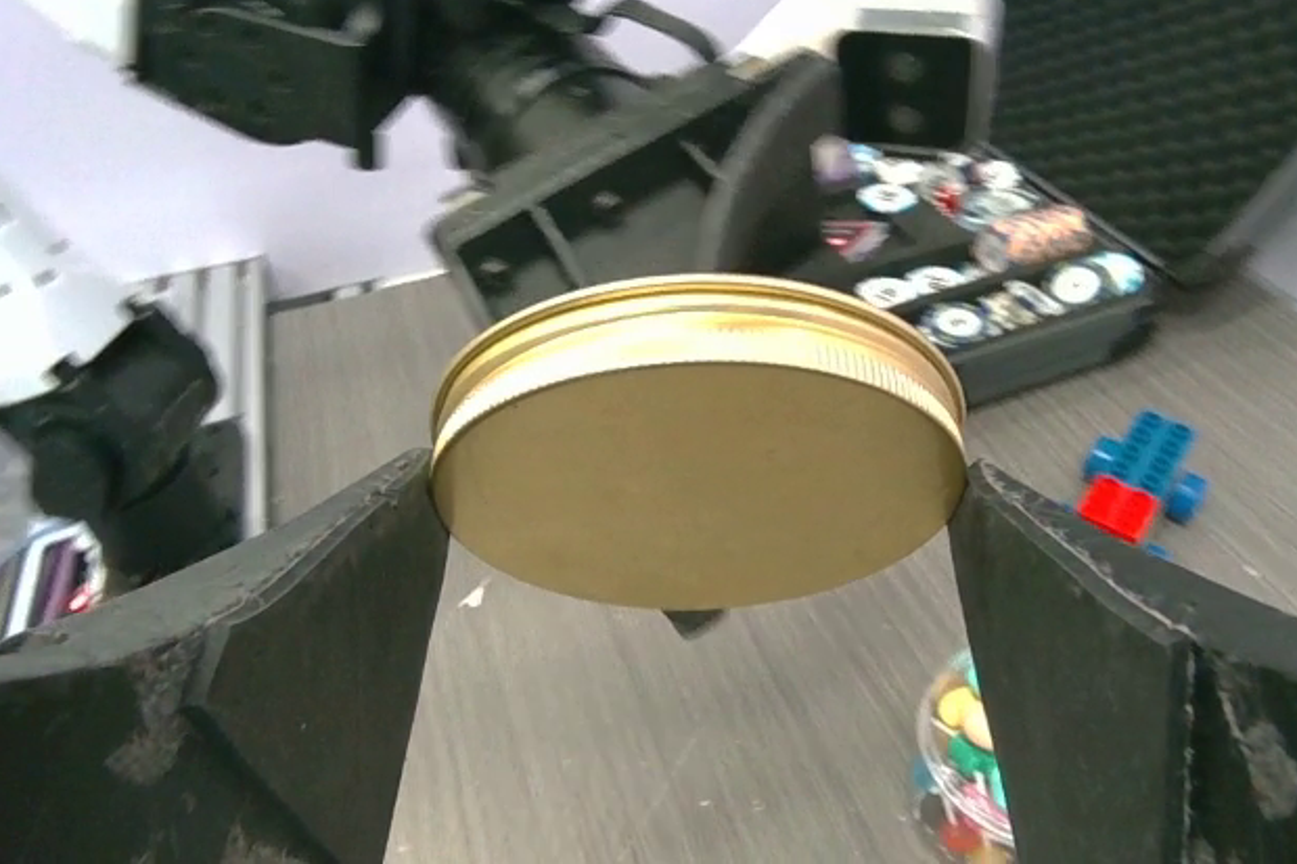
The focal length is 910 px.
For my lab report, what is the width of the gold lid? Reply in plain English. A gripper closing on the gold lid needs an opening of about 7.3cm.
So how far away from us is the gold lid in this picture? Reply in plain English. The estimated depth of the gold lid from the camera is 12.0cm.
